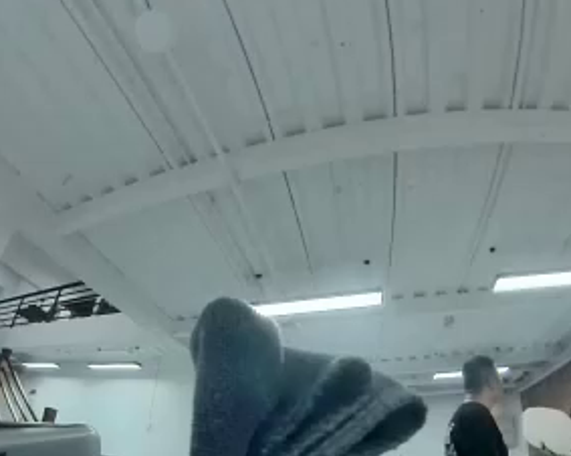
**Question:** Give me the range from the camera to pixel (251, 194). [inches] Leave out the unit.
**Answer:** 87.7

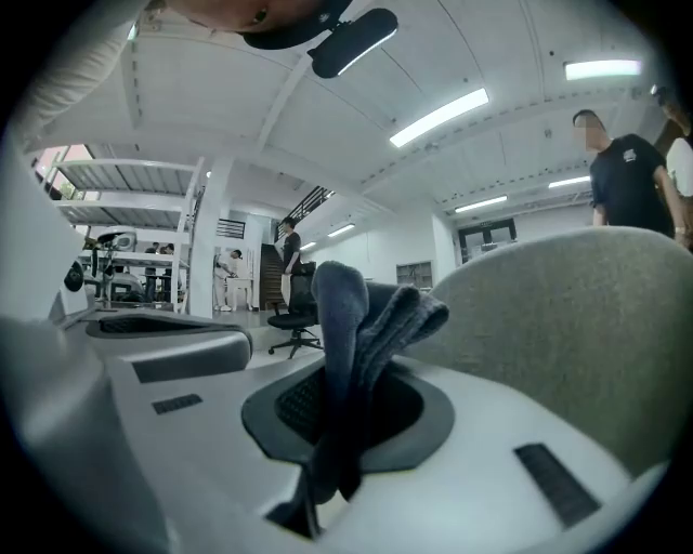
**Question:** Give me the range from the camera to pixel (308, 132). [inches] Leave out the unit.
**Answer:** 69.5

